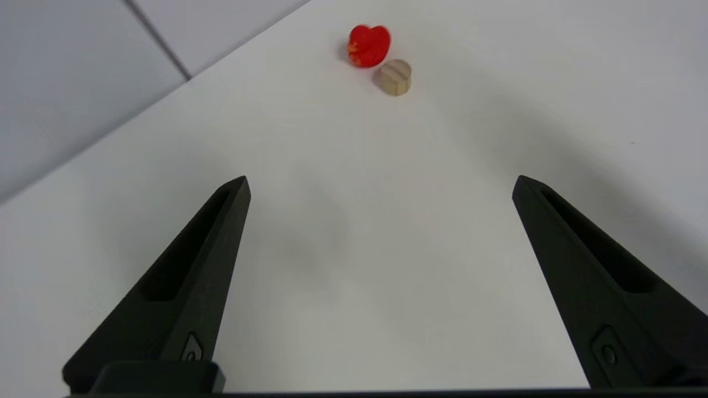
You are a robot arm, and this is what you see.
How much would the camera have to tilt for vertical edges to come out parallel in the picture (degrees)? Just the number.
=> 66
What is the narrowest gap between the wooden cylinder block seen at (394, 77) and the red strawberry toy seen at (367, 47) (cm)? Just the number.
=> 1.4
